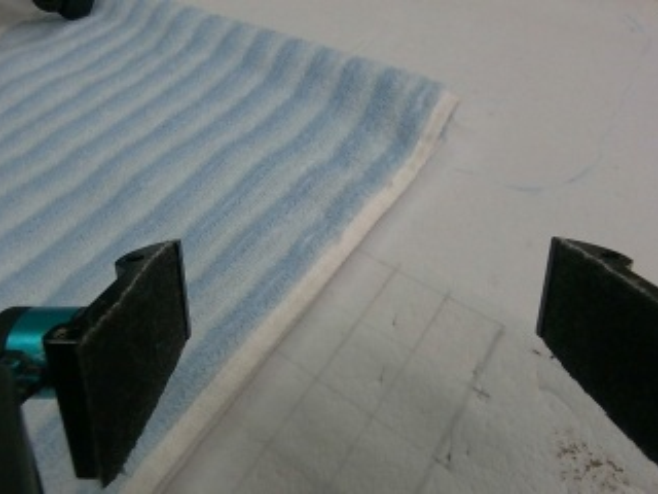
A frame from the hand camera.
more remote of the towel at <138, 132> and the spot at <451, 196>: towel at <138, 132>
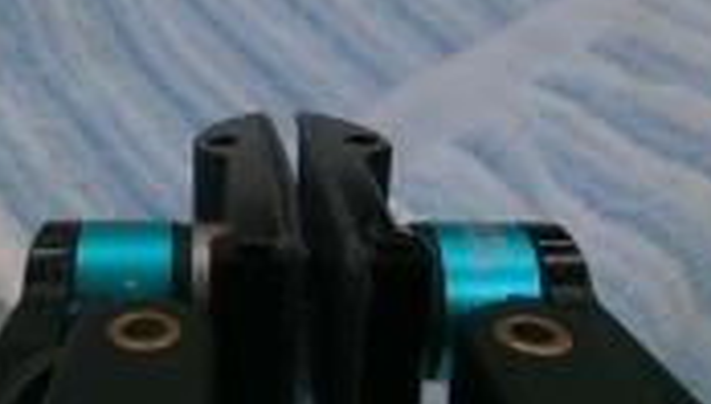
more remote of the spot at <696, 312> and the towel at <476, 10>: towel at <476, 10>
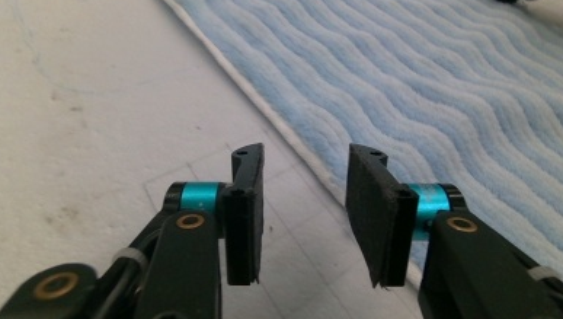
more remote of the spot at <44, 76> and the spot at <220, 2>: spot at <220, 2>
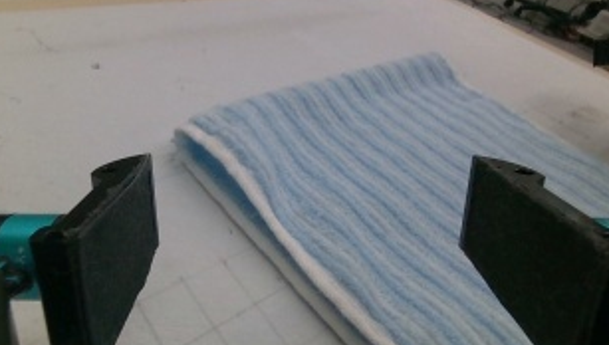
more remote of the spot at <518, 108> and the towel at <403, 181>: spot at <518, 108>
